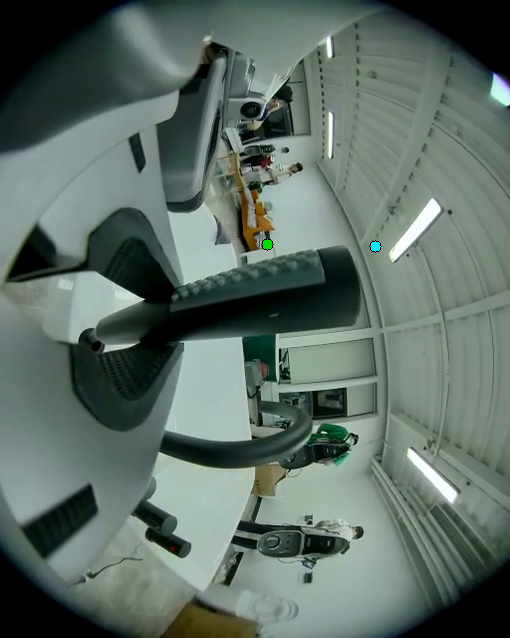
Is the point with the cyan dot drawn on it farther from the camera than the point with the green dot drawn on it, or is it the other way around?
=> the point with the green dot drawn on it
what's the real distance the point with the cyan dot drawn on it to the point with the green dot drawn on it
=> 2.58 m
